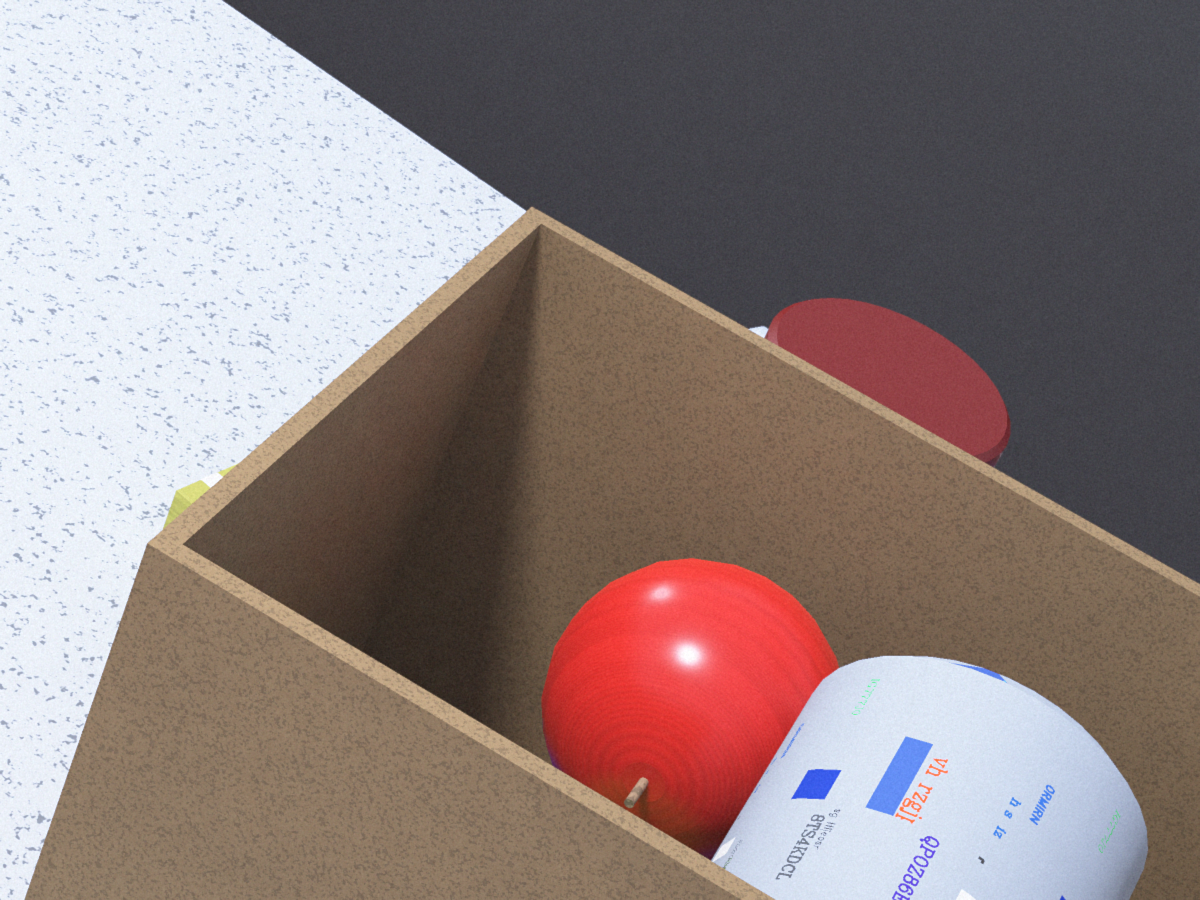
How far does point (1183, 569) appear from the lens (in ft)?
4.166

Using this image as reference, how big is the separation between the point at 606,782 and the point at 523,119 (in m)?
0.770

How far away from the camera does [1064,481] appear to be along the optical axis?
1287 mm

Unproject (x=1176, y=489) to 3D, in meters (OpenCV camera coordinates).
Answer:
(0.273, 0.019, 1.257)

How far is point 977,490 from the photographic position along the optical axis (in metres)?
0.695

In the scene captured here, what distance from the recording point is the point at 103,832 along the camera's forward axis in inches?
23.37

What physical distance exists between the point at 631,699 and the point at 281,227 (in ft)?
1.270

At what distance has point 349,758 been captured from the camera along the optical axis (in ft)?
1.824

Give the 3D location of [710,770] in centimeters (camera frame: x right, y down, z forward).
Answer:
(2.7, 7.8, 64.5)

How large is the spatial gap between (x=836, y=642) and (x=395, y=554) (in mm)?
131

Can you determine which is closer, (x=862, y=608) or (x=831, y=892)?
(x=831, y=892)

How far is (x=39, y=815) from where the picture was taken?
2.347 feet

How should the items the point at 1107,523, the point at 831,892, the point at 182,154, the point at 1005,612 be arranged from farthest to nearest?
the point at 1107,523
the point at 182,154
the point at 1005,612
the point at 831,892

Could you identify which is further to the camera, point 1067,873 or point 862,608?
point 862,608

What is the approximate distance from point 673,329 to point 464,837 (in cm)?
19.9

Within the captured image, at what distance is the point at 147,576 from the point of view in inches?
21.87

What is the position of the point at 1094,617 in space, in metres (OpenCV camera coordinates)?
(0.130, 0.044, 0.698)

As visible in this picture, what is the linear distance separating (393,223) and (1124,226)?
384 millimetres

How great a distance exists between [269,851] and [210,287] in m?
0.395

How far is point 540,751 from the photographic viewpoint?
789 mm

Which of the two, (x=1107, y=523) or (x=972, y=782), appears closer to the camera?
(x=972, y=782)

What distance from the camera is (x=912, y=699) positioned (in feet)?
1.961

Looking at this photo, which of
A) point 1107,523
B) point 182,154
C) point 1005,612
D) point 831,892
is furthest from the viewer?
point 1107,523
